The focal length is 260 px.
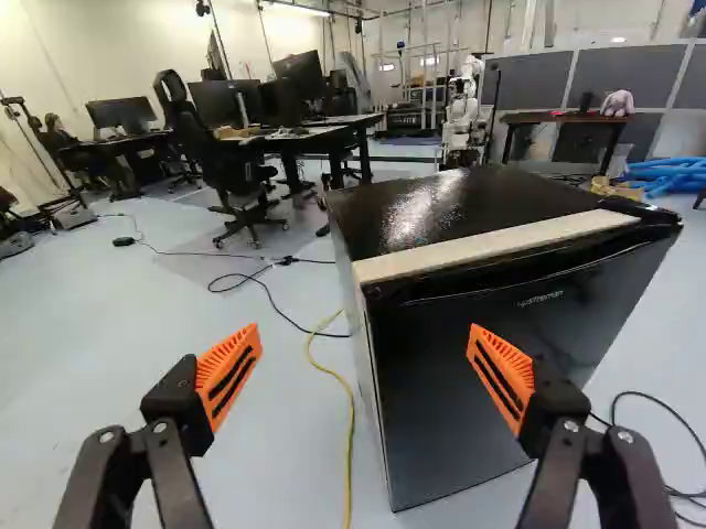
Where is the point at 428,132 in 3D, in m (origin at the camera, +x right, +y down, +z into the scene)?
(1.442, -3.215, 5.940)

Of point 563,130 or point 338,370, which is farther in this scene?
point 563,130

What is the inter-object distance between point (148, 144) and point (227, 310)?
4.124 m

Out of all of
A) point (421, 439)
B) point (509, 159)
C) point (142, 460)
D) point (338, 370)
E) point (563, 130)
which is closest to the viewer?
point (142, 460)

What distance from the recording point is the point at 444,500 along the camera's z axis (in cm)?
73.9

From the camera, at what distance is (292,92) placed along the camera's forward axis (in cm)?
178.6

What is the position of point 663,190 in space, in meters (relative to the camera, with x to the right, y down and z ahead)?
(2.729, -0.777, 2.325)

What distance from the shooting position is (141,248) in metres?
2.428

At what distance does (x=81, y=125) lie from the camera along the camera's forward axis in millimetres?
3961

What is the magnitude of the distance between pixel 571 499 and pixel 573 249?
1.174 ft

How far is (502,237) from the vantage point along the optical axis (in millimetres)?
371

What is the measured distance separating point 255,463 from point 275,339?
21.32 inches

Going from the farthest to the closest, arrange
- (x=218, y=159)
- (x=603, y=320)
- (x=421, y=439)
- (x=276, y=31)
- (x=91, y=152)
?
(x=276, y=31)
(x=91, y=152)
(x=218, y=159)
(x=421, y=439)
(x=603, y=320)

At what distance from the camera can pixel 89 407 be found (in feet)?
3.591

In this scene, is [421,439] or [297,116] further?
[297,116]

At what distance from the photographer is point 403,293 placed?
312mm

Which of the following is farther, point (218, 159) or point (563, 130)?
point (563, 130)

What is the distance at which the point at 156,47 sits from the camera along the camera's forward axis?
4.214m

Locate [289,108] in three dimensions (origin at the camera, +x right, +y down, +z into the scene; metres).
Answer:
(-0.528, -1.169, 1.840)

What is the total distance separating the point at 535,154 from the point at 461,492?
3.544 metres

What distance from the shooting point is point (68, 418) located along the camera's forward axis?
41.61 inches

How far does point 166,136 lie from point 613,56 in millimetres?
5585

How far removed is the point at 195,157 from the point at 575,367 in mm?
2261
